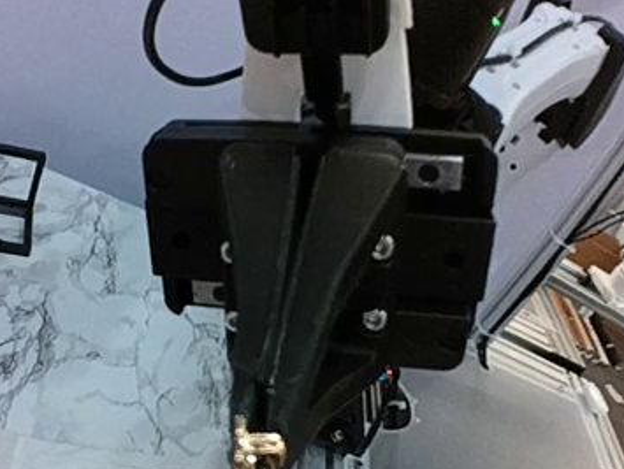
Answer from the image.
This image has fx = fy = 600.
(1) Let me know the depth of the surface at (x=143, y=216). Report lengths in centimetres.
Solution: about 68 cm
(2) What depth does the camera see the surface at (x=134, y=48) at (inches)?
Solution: about 26 in
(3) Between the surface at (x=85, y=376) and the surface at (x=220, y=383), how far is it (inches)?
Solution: about 5 in
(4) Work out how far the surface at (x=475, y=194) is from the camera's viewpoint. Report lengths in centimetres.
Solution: about 17 cm
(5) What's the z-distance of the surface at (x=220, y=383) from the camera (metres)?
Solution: about 0.53 m
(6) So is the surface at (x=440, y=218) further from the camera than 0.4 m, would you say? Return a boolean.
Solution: false
